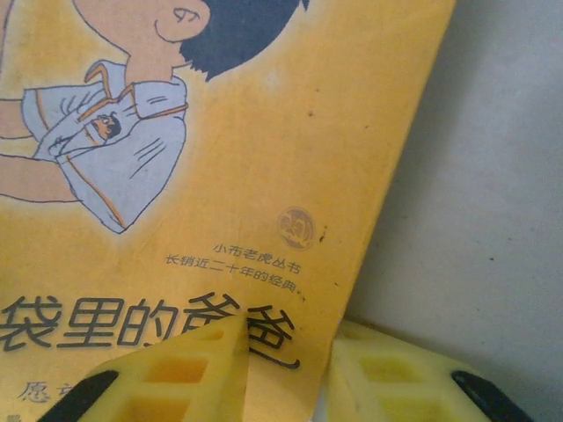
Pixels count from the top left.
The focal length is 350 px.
The range from the camera to point [493, 135] is 6.2 centimetres.
Of point [485, 78] and point [148, 273], the camera is closer to point [485, 78].
From the lens, point [69, 38] is about 8.3 centimetres away.
Point [485, 78] and point [493, 135] are 1.0 centimetres apart.
The distance between the lens and point [334, 247] is 7.6 centimetres.
The photo places point [380, 145] at a depth of 6.9 centimetres.
